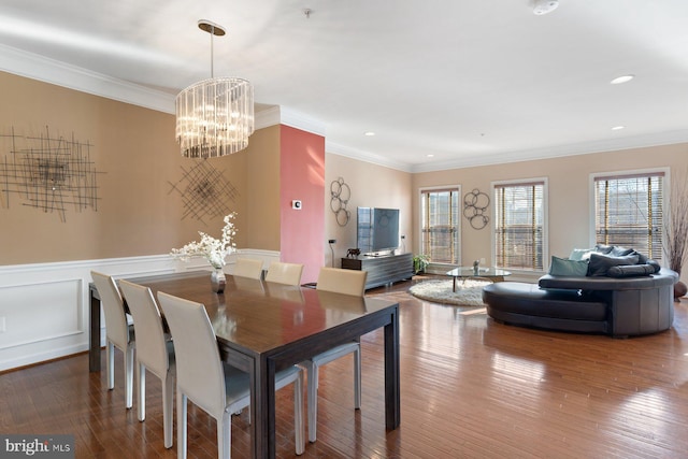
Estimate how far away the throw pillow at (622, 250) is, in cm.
466.6
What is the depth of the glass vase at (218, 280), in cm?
256.4
